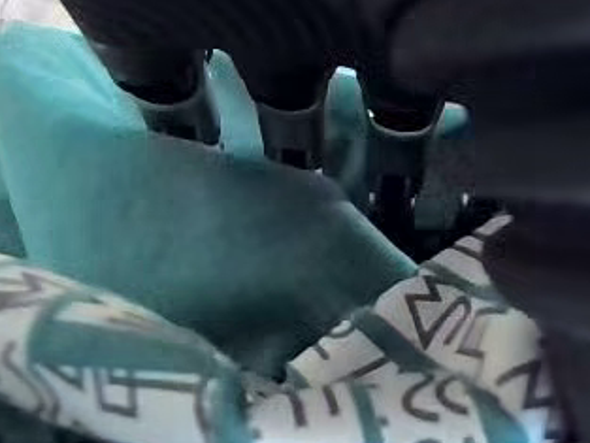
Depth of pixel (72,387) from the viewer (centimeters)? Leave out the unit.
8.3
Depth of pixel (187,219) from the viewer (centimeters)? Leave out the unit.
13.2
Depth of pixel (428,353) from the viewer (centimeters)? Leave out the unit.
7.6
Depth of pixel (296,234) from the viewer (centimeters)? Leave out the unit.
12.3
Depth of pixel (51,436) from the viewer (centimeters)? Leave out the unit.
9.5
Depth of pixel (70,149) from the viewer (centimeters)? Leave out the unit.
15.2
